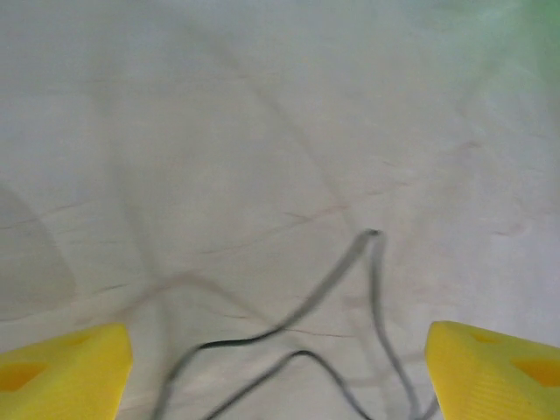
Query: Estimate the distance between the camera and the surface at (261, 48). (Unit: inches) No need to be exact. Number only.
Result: 5
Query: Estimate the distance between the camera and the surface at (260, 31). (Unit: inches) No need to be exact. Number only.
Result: 5
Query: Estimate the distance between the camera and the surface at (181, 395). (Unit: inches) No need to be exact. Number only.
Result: 4
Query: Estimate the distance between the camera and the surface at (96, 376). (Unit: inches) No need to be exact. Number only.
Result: 3
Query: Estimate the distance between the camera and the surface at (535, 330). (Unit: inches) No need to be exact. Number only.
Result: 7
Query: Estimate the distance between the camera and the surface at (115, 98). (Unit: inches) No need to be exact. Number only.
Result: 4
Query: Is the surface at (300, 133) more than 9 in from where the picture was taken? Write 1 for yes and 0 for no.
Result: 0
